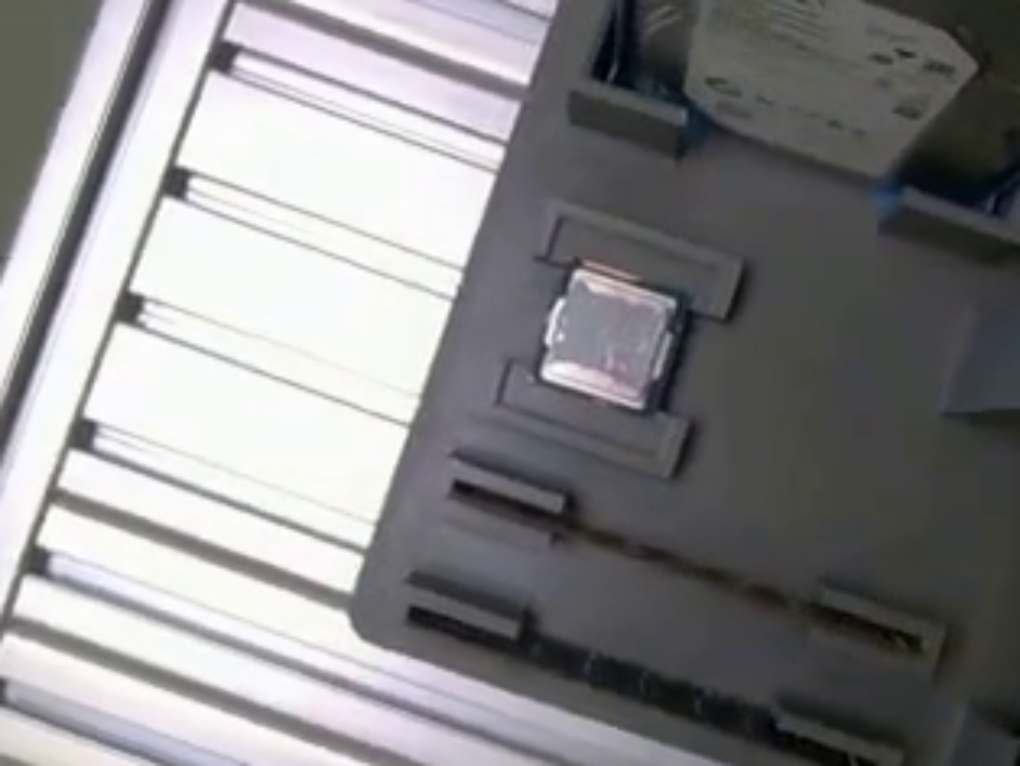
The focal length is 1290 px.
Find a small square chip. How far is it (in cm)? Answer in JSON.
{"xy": [612, 329], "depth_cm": 35.6}
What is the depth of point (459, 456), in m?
0.36
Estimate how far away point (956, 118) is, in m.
0.29
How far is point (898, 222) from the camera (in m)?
0.35
